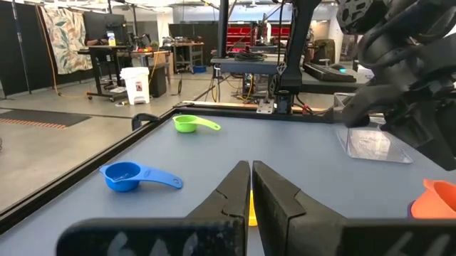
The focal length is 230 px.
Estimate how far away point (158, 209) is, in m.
0.353
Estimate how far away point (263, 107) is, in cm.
79.9
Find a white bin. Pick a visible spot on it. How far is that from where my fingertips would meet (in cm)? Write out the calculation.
Where the fingertips would meet: pixel (251, 170), depth ≈ 11.0 cm
White bin: pixel (135, 75), depth ≈ 383.1 cm
Ahead = object depth − fingertip depth = 383.1 − 11.0 = 372.1 cm
Right of the fingertips ≈ -158.2 cm
Down from the fingertips ≈ -93.7 cm
Distance = √(ahead² + right² + down²) = √(372.1² + (-158.2)² + (-93.7)²) = 415.0 cm
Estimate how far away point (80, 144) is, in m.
2.567
